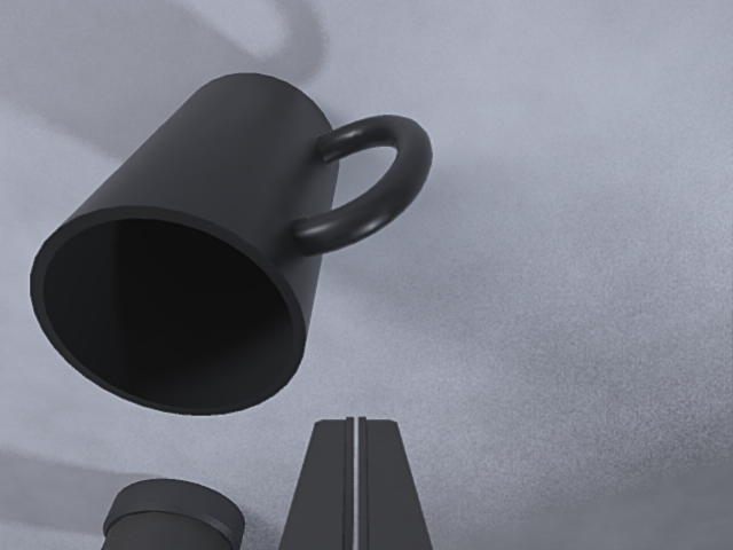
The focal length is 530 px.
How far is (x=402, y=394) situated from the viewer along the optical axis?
11.29 inches

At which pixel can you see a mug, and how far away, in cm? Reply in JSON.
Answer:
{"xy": [188, 284], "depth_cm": 18.2}

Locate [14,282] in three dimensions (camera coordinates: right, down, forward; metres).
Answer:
(-0.167, 0.004, 0.252)

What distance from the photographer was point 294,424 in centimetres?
30.4

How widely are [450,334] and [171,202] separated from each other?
0.176 metres

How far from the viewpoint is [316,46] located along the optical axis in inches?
7.31

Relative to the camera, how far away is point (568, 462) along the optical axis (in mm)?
315

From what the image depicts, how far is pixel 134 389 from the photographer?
0.144 m

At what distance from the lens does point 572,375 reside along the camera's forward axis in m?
0.274

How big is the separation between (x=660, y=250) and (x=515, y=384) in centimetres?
9.7

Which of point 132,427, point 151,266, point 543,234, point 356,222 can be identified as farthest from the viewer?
point 132,427

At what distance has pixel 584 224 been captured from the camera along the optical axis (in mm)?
222

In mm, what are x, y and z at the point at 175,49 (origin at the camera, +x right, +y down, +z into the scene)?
(-68, -80, 188)

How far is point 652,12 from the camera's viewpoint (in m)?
0.176

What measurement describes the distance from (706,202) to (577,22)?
0.308 feet

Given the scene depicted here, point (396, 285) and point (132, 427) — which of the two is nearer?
point (396, 285)

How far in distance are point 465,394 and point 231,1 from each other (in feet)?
0.700

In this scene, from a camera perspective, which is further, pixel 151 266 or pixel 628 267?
pixel 628 267
